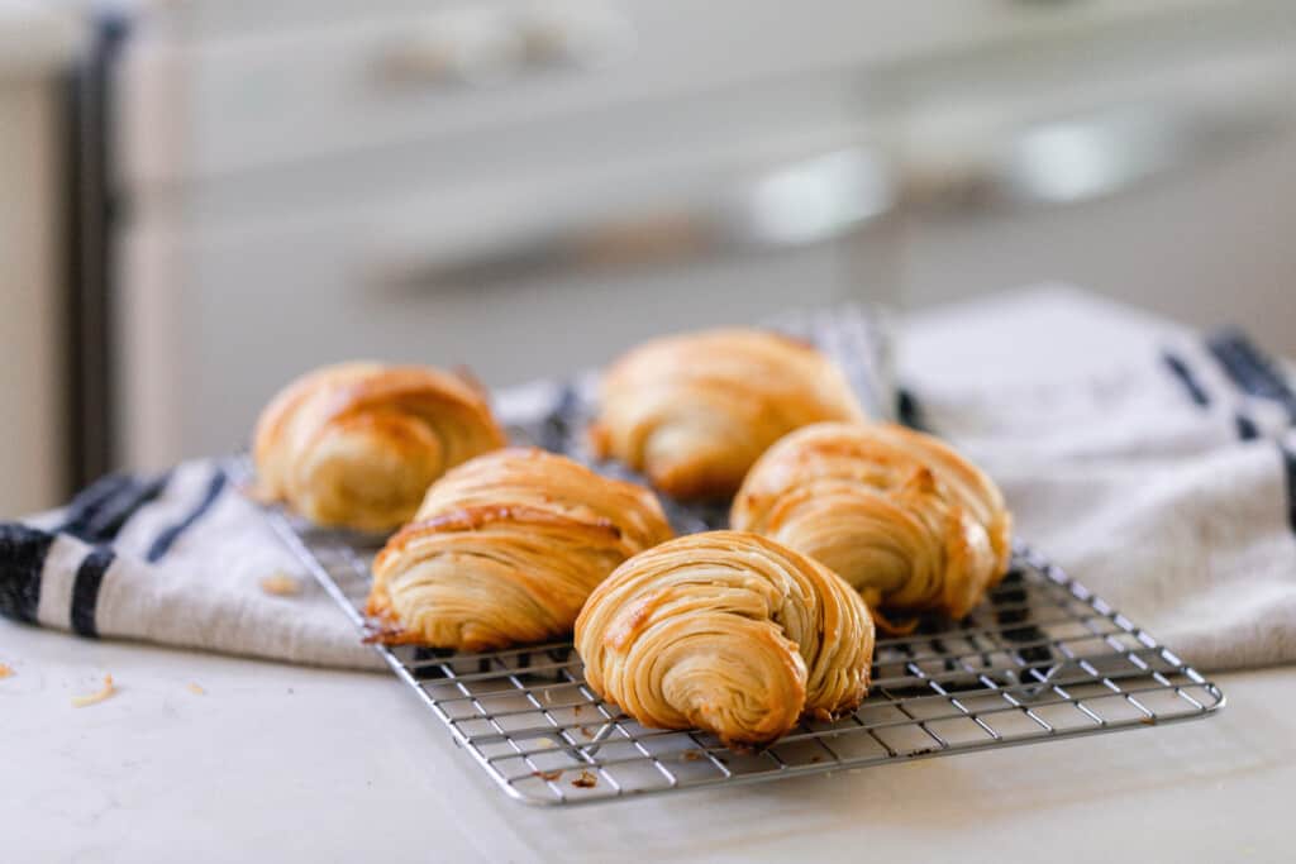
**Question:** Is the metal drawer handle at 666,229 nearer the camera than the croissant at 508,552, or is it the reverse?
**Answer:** the croissant

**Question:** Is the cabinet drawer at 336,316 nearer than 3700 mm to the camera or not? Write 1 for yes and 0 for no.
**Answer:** 1

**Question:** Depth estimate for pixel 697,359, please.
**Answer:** roughly 1078 mm

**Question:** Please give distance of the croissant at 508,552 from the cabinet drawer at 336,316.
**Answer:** roughly 793 mm

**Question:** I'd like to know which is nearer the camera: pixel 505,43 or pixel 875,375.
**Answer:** pixel 875,375

